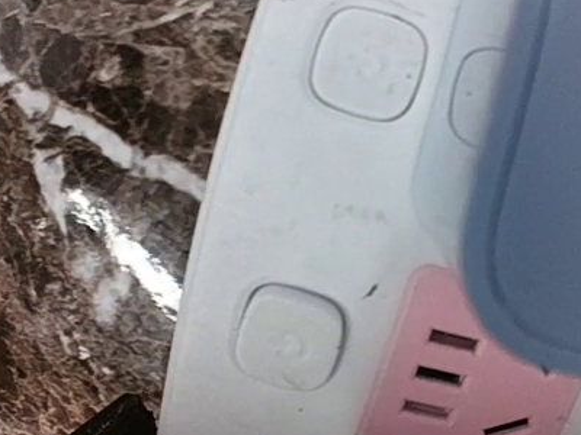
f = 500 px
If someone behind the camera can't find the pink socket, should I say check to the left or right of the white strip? Right.
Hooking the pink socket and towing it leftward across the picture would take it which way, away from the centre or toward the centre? Toward the centre.
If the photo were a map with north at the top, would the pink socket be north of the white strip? No.
